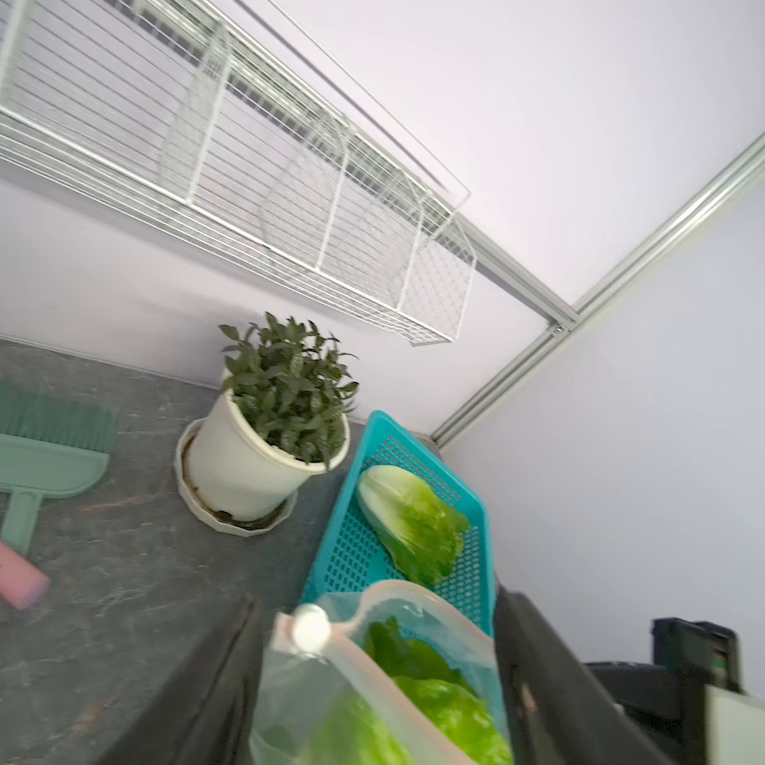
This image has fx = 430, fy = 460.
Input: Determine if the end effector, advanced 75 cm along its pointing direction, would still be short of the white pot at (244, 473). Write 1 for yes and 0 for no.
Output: 0
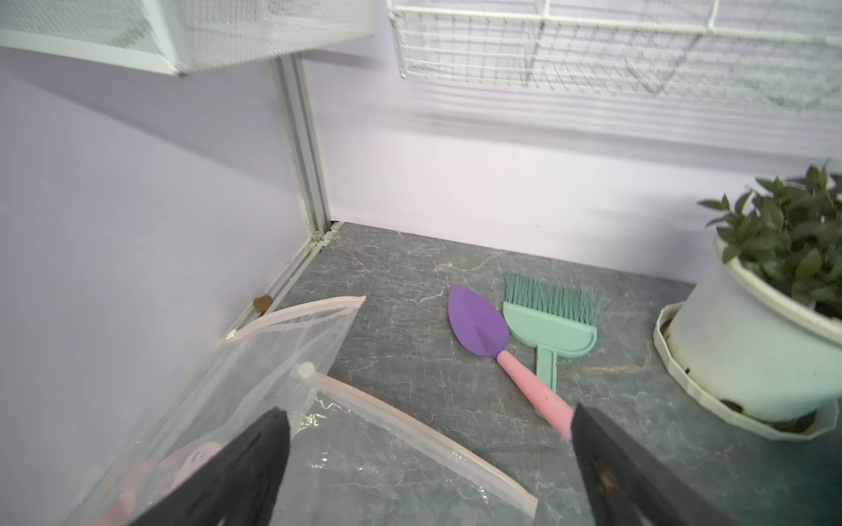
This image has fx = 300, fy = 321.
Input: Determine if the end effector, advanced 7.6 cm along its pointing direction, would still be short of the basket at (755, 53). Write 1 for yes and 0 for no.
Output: 1
